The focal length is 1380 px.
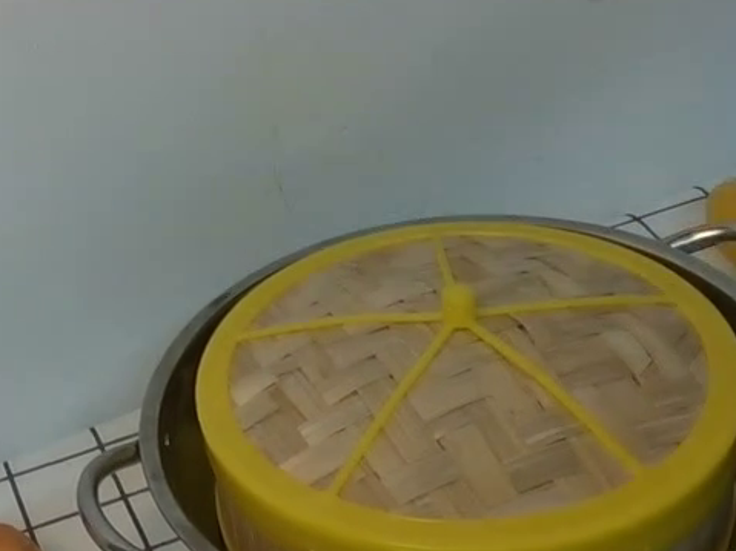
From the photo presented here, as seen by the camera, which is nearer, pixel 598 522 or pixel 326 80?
pixel 598 522

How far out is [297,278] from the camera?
24.64 inches

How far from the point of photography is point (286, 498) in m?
0.511

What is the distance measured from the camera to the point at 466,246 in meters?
0.640

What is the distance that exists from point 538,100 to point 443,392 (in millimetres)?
254

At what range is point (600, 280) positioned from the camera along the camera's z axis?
24.25 inches

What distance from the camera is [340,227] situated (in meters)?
0.724

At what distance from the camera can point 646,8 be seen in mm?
757

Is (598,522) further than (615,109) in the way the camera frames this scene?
No

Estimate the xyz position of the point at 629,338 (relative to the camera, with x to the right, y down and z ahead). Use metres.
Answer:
(0.105, 0.026, 0.576)

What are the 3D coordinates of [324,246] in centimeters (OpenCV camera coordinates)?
(-2.1, -1.4, 68.2)

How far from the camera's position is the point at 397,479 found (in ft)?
1.686

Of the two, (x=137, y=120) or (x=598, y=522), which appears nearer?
(x=598, y=522)

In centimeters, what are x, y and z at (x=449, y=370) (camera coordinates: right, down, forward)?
(3.2, 3.8, 55.4)

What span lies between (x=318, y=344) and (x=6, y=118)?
16.9 centimetres

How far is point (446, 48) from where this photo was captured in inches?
27.71

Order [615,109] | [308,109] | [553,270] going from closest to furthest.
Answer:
1. [553,270]
2. [308,109]
3. [615,109]

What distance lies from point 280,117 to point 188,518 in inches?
8.66

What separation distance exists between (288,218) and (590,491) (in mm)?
253

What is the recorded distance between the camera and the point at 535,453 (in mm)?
522

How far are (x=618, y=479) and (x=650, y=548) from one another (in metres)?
0.027

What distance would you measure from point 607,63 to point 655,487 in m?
0.314

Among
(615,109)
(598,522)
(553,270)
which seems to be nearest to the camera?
(598,522)
